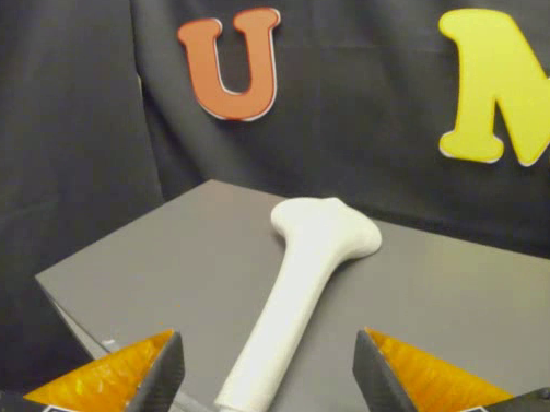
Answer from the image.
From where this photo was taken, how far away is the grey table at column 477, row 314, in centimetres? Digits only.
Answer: 25.8
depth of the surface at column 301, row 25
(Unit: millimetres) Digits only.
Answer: 638
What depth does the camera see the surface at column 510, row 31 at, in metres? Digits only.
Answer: 0.423
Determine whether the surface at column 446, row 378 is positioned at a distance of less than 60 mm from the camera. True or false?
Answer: false
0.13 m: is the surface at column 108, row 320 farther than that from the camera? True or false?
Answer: true
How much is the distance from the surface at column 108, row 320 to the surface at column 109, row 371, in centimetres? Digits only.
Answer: 18.9
